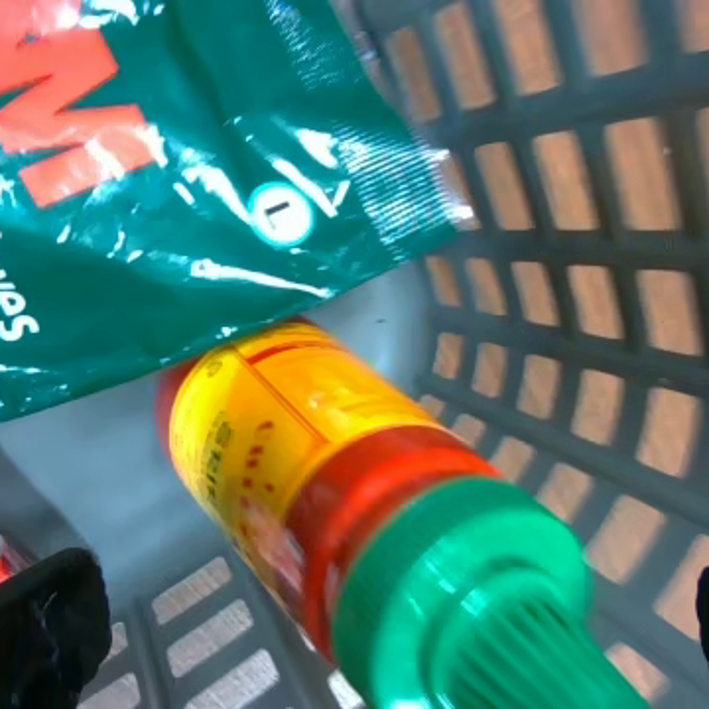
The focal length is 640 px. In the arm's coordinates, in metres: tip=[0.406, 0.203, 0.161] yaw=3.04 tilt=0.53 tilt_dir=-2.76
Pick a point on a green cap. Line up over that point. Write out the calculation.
Green cap: pixel (461, 611)
Where the gripper would land: (406, 581)
Error right in the image ≈ 0.004 m
Error up in the image ≈ -0.002 m
Image right, in the arm's axes = (cos(yaw), sin(yaw)) = (cos(3.04), sin(3.04)) = (-0.995, 0.101)
Image up, in the arm's axes = (-sin(yaw), cos(yaw)) = (-0.101, -0.995)
Move = error right × image right + error up × image up = 0.004 × (-0.995, 0.101) + (-0.002) × (-0.101, -0.995) = (-0.004, 0.002) m
New position = tip + move = (0.406, 0.203) + (-0.004, 0.002) = (0.402, 0.205) m
Distance to move = √((-0.004)² + 0.002²) = 0.004 m
Lined up before the move (within 0.02 m)? 0.004 < 0.02, so yes
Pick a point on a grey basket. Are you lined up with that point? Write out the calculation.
Grey basket: pixel (702, 442)
Where the gripper would land: (406, 581)
Error right in the image ≈ 0.091 m
Error up in the image ≈ 0.000 m
Image right, in the arm's axes = (cos(yaw), sin(yaw)) = (cos(3.04), sin(3.04)) = (-0.995, 0.101)
Image up, in the arm's axes = (-sin(yaw), cos(yaw)) = (-0.101, -0.995)
Move = error right × image right + error up × image up = 0.091 × (-0.995, 0.101) + 0.000 × (-0.101, -0.995) = (-0.091, 0.009) m
New position = tip + move = (0.406, 0.203) + (-0.091, 0.009) = (0.315, 0.212) m
Distance to move = √((-0.091)² + 0.009²) = 0.091 m
Lined up (within 0.02 m)? 0.091 ≥ 0.02, so no
